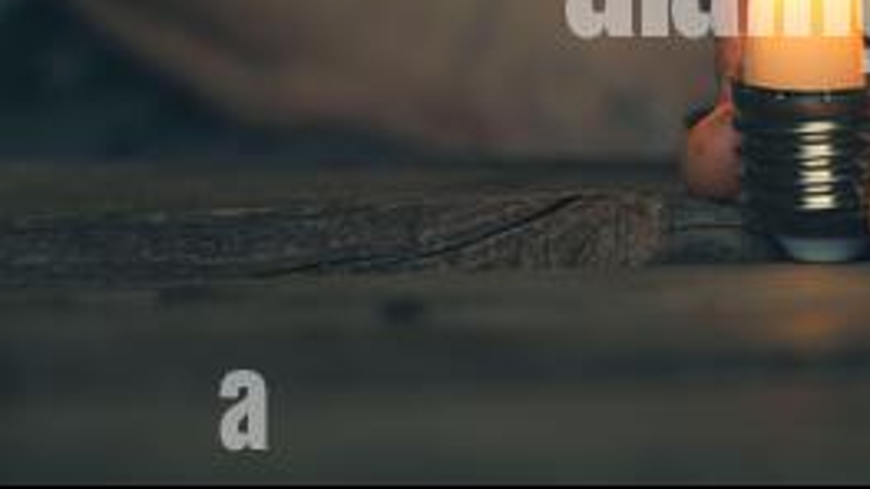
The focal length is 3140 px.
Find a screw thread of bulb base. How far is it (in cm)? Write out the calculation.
Location: (812, 163)
Opposite edges: (812, 94), (815, 259)
Span in pixels = sqrt((815 - 812)^2 + (259 - 94)^2) = 165 px
Real span: about 2.8 cm
Depth = focal length * real span / span in pixels = 3140 * 2.8 / 165 = 53.3 cm
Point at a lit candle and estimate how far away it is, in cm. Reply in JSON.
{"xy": [808, 11], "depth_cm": 52.1}
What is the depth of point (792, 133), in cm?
52.3
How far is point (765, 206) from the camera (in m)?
0.534
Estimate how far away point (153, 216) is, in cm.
54.1
